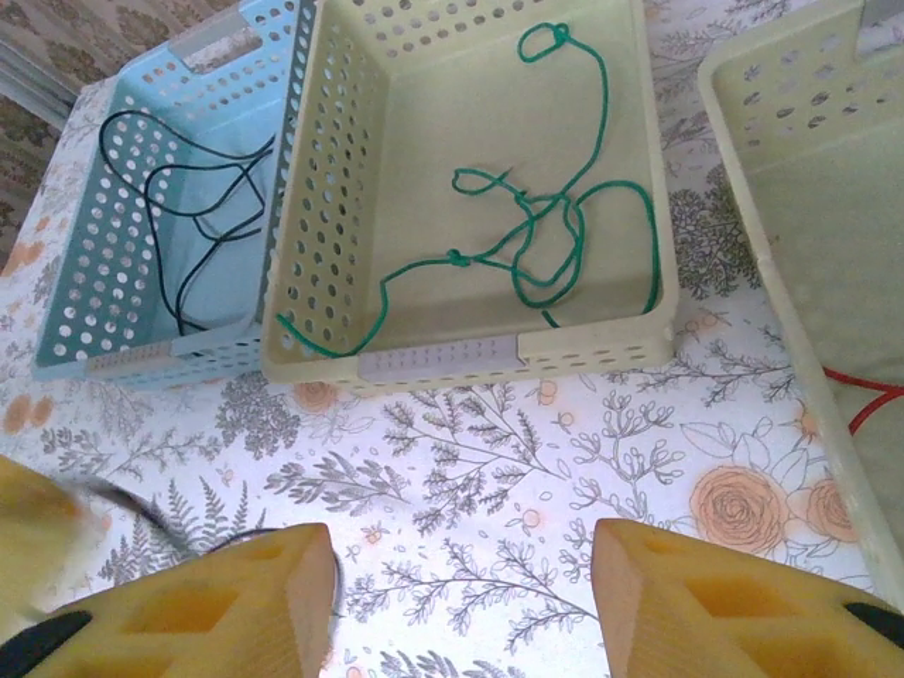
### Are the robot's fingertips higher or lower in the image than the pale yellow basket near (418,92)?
Lower.

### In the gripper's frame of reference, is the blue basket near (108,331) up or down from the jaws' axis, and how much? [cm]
10.6 centimetres down.

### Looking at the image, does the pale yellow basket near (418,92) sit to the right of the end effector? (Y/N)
N.

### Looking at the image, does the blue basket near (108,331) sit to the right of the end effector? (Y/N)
N.

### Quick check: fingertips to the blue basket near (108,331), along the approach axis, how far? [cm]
32.7 centimetres.

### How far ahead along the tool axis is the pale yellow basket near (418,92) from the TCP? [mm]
395 millimetres.

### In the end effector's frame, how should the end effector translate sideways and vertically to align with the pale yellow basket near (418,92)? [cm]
2.7 centimetres left, then 6.4 centimetres up.

